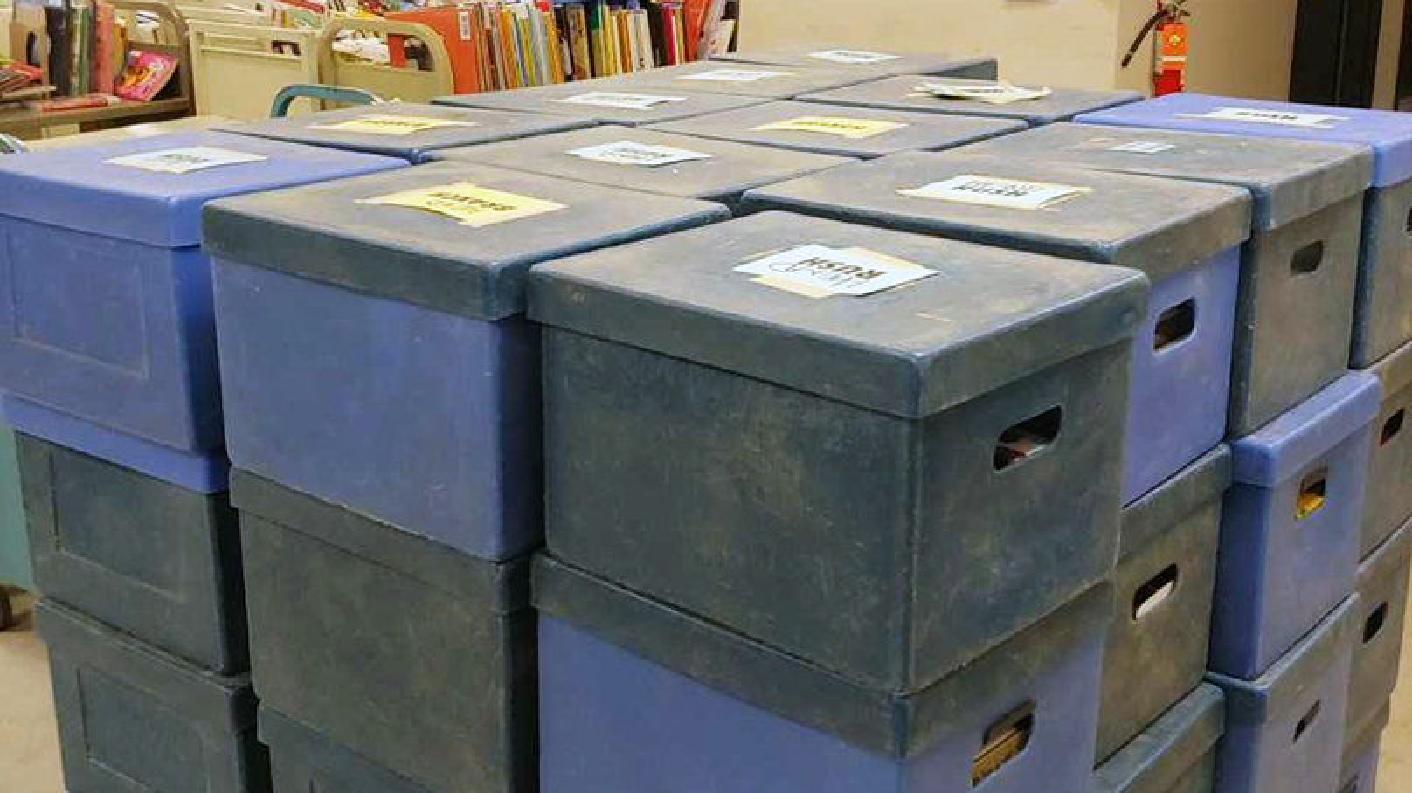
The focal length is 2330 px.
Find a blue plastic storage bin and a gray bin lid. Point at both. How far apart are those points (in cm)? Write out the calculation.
Blue plastic storage bin: pixel (406, 341), depth: about 204.8 cm
Gray bin lid: pixel (844, 334), depth: about 178.7 cm
Offset across the image: about 36.9 cm
Depth offset = 204.8 - 178.7 = 26.1 cm
Total distance = sqrt(offset across the image^2 + depth offset^2) = sqrt(36.9^2 + 26.1^2) = 45.2 cm
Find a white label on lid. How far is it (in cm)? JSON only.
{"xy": [832, 271], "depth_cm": 195.2}
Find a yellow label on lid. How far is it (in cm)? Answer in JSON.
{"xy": [469, 203], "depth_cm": 218.9}
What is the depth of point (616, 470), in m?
1.946
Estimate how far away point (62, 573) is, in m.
2.516
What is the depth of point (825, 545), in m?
1.816
